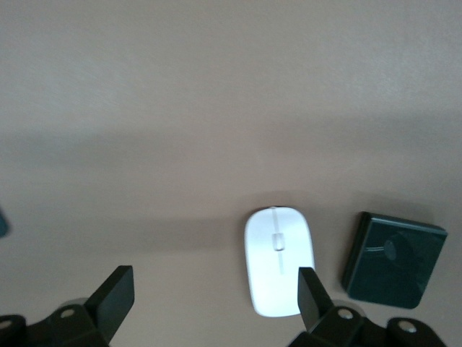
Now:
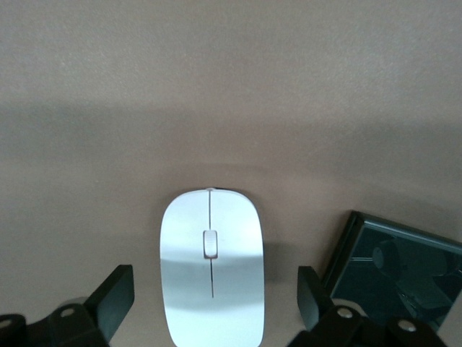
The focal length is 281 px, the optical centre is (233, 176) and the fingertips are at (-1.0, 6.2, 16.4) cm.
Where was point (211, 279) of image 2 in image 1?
[281, 263]
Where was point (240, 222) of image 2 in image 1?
[295, 227]
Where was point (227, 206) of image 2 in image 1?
[286, 217]
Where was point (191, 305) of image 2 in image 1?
[269, 281]
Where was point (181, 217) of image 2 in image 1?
[257, 227]
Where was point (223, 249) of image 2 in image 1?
[286, 244]
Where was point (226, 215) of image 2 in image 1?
[286, 223]
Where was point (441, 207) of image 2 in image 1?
[421, 204]
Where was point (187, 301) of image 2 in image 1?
[266, 279]
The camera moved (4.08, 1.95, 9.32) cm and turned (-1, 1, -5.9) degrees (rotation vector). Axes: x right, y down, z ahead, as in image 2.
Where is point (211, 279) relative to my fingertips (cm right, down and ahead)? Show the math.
In image 1: (281, 263)
Lens distortion: small
Corrected for the turn = (281, 263) rotated by (1, -1, 5.9) degrees = (267, 262)
Parallax in x = 267 - 211 = 56 px
Pixels from centre = 267 - 233 = 34 px
Depth = (focal length * move right - pixels from centre * move ahead) / parallax = (281 * 4.08 - 34 * 9.32) / 56 = (1146.48 - 316.88) / 56 = 829.6 / 56 = 14.8 cm
Right of the camera = (x - centre x) * depth / focal length = (211 - 233) * 14.8 / 281 = -1.2 cm
Down from the camera = (y - centre y) * depth / focal length = (279 - 176) * 14.8 / 281 = 5.4 cm
Offset = (right, down, depth) - fingertips = (-1.2, 5.4, 14.8) - (-1.0, 6.2, 16.4) = (-0.2, -0.8, -1.6) cm
Is that point where the fingertips would close? yes
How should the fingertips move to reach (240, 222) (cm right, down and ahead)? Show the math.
In image 1: (295, 227)
Lens distortion: small
Corrected for the turn = (295, 227) rotated by (1, -1, 5.9) degrees = (284, 228)
Parallax in x = 284 - 240 = 44 px
Pixels from centre = 284 - 233 = 51 px
Depth = (focal length * move right - pixels from centre * move ahead) / parallax = (281 * 4.08 - 51 * 9.32) / 44 = (1146.48 - 475.32) / 44 = 671.16 / 44 = 15.3 cm
Right of the camera = (x - centre x) * depth / focal length = (240 - 233) * 15.3 / 281 = 0.4 cm
Down from the camera = (y - centre y) * depth / focal length = (222 - 176) * 15.3 / 281 = 2.5 cm
Offset = (right, down, depth) - fingertips = (0.4, 2.5, 15.3) - (-1.0, 6.2, 16.4) = (1.4, -3.7, -1.1) cm
Is that point where the fingertips would close? no
